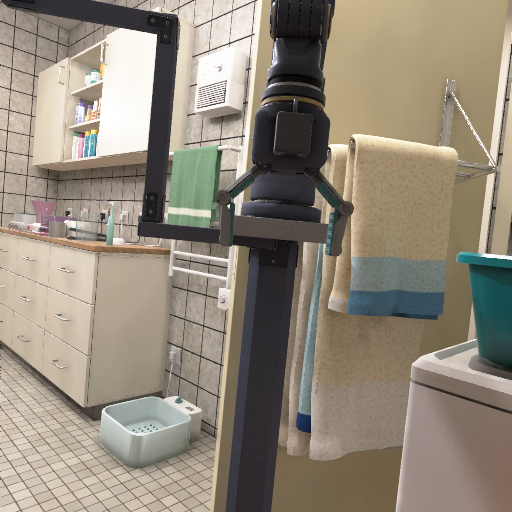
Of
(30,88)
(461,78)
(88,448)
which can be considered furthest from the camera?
(30,88)

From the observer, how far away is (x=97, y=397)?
2.048 m

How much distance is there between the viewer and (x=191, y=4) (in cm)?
225.8

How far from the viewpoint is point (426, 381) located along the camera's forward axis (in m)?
0.545

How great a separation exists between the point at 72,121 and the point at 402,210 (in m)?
2.652

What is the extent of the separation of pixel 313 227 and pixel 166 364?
1873 millimetres

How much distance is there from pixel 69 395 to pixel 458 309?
1.831 metres

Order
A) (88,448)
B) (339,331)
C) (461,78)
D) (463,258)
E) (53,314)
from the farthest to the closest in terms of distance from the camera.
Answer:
(53,314) > (88,448) > (461,78) > (339,331) > (463,258)

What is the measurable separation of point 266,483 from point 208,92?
1775mm

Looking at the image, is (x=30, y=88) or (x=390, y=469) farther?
(x=30, y=88)

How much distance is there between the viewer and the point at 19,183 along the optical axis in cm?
324.9

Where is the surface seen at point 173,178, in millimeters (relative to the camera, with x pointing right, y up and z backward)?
(-393, 369, -2031)

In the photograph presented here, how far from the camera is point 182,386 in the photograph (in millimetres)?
2198

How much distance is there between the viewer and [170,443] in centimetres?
177.8

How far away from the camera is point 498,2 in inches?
46.34

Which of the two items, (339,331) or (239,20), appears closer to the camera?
(339,331)

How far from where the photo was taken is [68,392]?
212.4 cm

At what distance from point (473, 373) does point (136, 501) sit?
1.389 metres

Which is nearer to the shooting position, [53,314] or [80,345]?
[80,345]

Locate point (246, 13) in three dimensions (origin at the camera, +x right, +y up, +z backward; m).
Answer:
(-0.044, 1.112, -1.957)

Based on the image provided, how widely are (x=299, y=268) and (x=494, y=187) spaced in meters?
0.642

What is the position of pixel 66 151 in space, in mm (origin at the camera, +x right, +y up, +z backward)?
(-1281, 707, -2884)

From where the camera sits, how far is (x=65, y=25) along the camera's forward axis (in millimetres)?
3318
